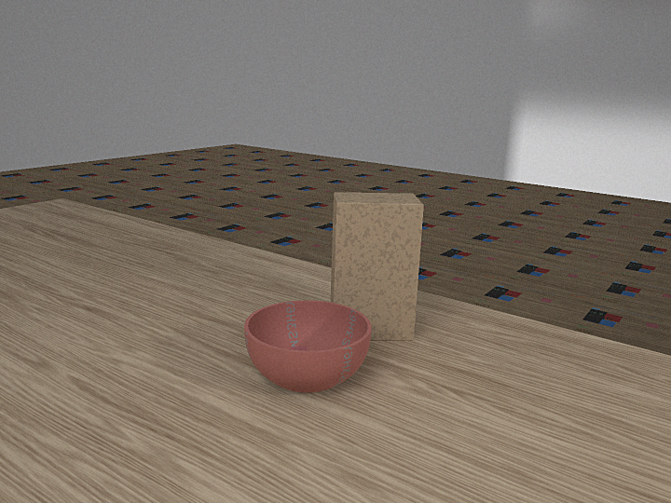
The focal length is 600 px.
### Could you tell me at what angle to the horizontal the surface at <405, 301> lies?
90°

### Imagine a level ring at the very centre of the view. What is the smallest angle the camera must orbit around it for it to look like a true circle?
73°

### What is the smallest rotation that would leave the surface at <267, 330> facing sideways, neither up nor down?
16°

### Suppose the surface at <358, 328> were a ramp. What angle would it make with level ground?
83°

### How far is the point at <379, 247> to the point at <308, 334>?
3.6 inches

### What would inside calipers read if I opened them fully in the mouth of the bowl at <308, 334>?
3.4 inches

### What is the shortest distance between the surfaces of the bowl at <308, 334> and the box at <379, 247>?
0.7 inches

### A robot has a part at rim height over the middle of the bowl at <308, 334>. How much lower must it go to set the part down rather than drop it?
1.5 inches

